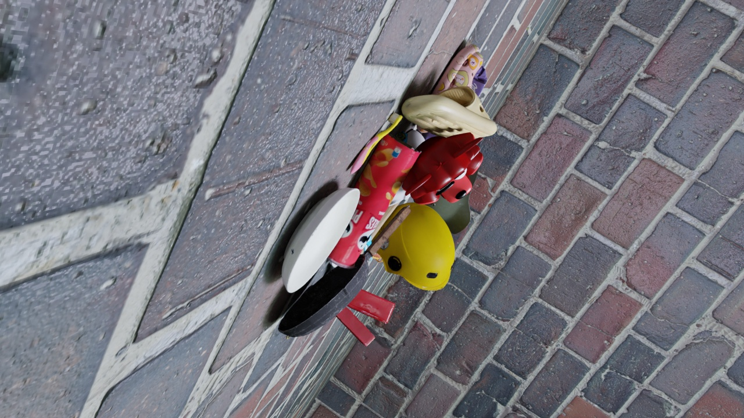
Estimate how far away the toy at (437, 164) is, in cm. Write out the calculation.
Edges: (405, 193), (482, 138)
Real size parallel to the image plane: about 16.8 cm
Size in the image = sqrt((482 - 405)^2 + (193 - 138)^2) = 95 px
Focal length: about 530 px
Depth = focal length * real size / size in the image = 530 * 16.8 / 95 = 93.7 cm
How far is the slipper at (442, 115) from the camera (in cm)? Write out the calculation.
Edges: (401, 113), (487, 113)
Real size parallel to the image plane: about 15.3 cm
Size in the image = 487 - 401 = 86 px
Depth = focal length * real size / size in the image = 530 * 15.3 / 86 = 94.3 cm
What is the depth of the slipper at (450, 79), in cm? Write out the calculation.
Edges: (481, 55), (422, 134)
Real size parallel to the image plane: about 19.6 cm
Size in the image = sqrt((481 - 422)^2 + (134 - 55)^2) = 99 px
Depth = focal length * real size / size in the image = 530 * 19.6 / 99 = 104.9 cm
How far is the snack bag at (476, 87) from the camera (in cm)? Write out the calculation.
Edges: (486, 73), (424, 137)
Real size parallel to the image plane: about 19.3 cm
Size in the image = sqrt((486 - 424)^2 + (137 - 73)^2) = 89 px
Depth = focal length * real size / size in the image = 530 * 19.3 / 89 = 114.9 cm
